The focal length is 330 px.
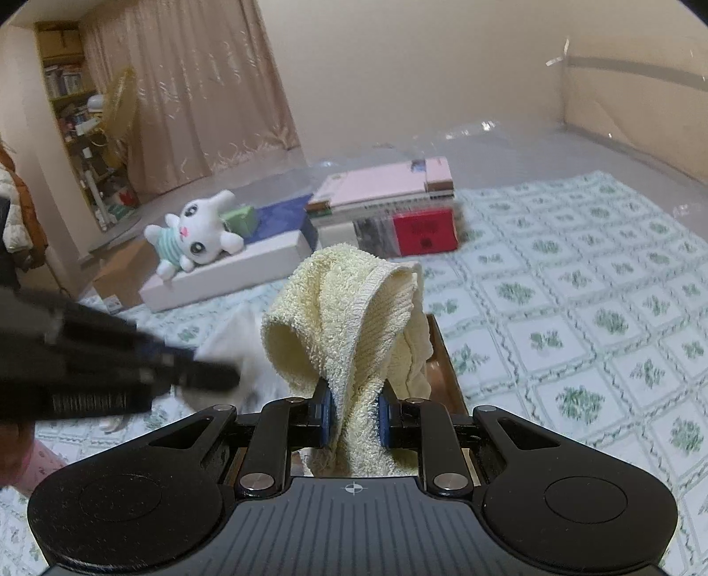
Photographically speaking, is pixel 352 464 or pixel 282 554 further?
pixel 352 464

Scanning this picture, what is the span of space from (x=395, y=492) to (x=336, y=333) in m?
0.070

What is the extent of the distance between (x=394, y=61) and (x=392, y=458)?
4.510 ft

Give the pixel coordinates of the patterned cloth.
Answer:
(597,310)

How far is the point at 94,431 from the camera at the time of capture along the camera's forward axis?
1.216 feet

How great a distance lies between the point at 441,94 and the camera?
43.52 inches

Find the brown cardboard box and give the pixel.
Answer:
(447, 367)

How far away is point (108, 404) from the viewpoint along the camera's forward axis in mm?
96

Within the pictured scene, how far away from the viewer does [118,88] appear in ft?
3.669

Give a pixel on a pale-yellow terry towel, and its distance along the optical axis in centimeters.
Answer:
(349,305), 12.1 centimeters

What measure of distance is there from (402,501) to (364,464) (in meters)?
0.055

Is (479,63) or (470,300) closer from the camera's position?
(470,300)

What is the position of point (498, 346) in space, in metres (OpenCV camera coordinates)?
(0.157, 0.042, 0.330)

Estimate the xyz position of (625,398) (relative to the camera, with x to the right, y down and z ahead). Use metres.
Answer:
(0.268, 0.090, 0.234)

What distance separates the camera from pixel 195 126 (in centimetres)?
173.8

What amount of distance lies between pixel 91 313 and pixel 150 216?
5.927 feet

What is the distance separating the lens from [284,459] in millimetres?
65

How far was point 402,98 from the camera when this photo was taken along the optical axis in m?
1.122

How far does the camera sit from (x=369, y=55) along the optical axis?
3.326ft
